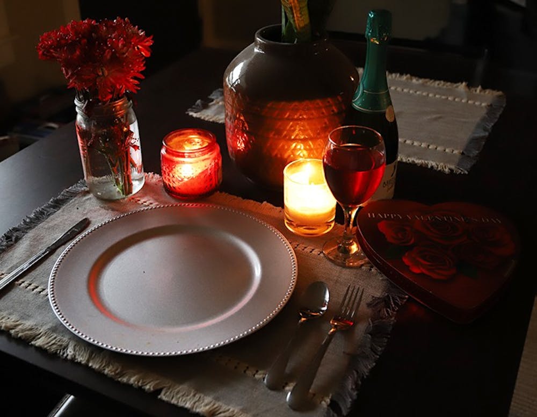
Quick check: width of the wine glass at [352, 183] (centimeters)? About 6.8 centimeters.
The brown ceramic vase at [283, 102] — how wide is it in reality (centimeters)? About 23.0 centimeters, judging by the image.
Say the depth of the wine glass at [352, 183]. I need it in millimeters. It's 1238 millimeters away.
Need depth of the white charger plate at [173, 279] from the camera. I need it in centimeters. About 124.7 centimeters from the camera.
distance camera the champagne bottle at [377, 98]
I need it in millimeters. Roughly 1386 millimeters from the viewpoint.
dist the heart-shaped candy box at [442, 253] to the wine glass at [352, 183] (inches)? 6.0 inches
